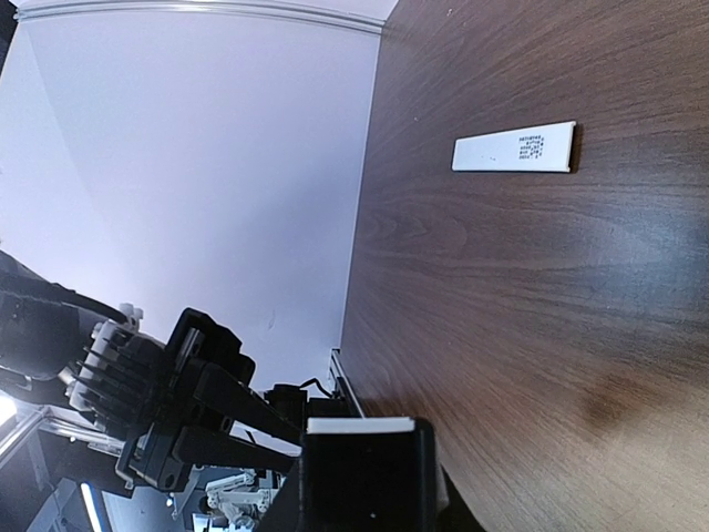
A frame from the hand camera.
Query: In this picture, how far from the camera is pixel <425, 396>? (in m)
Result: The camera is 0.333m from pixel <425, 396>.
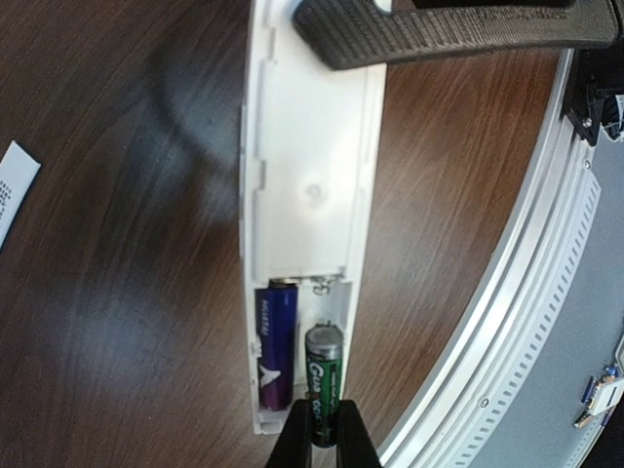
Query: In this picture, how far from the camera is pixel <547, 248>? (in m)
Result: The camera is 0.267m from pixel <547, 248>.
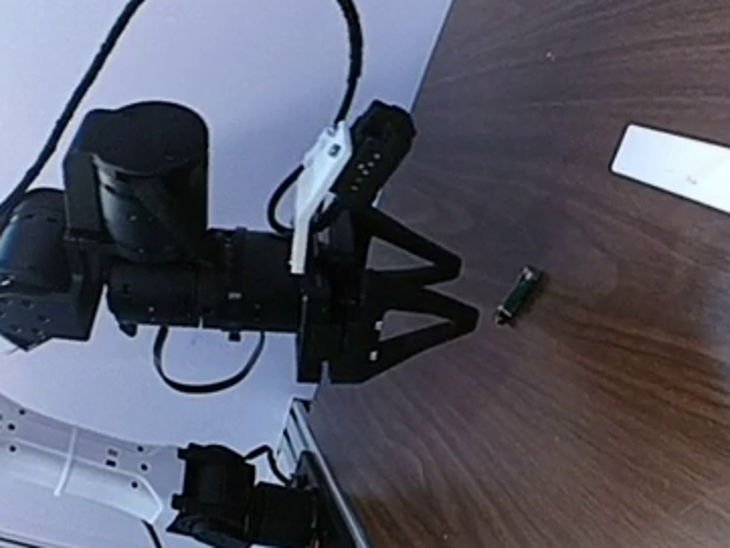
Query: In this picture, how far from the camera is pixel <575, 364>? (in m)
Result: The camera is 0.353m from pixel <575, 364>.
